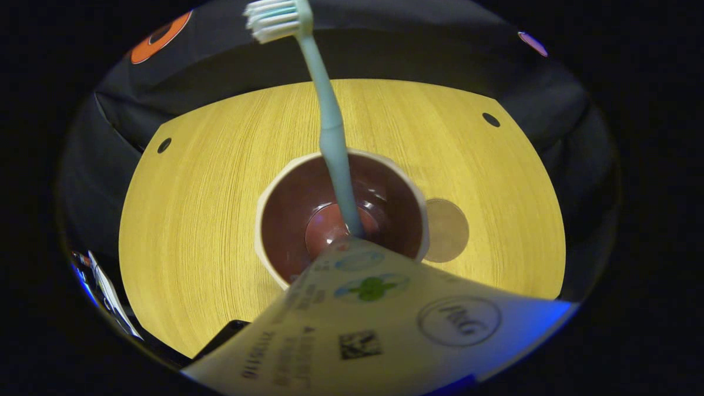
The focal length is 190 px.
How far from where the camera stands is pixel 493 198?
0.299 meters

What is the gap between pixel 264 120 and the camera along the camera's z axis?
332 millimetres

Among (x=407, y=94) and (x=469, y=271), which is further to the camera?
(x=407, y=94)

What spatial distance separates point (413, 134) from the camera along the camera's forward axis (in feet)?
1.138

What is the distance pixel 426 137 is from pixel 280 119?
302 millimetres

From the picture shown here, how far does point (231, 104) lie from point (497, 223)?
0.677 m

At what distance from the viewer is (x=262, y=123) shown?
1.085ft

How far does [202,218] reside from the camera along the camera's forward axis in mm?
265

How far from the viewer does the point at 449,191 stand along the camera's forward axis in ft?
0.985

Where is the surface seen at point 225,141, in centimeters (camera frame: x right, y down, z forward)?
(-27.0, -14.1, 32.0)

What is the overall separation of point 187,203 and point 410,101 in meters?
0.551

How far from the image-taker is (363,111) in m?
0.349

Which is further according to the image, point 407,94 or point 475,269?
point 407,94

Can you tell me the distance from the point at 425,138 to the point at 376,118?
10.7 centimetres

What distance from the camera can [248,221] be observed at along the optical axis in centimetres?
26.9

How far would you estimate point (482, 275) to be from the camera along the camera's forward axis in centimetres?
24.0

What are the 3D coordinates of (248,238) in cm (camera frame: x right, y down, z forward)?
(-16.2, 7.2, 25.7)

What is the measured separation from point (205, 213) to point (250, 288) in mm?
176

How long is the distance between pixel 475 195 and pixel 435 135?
0.164 metres

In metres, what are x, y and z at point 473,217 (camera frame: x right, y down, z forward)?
(0.218, 0.036, 0.283)
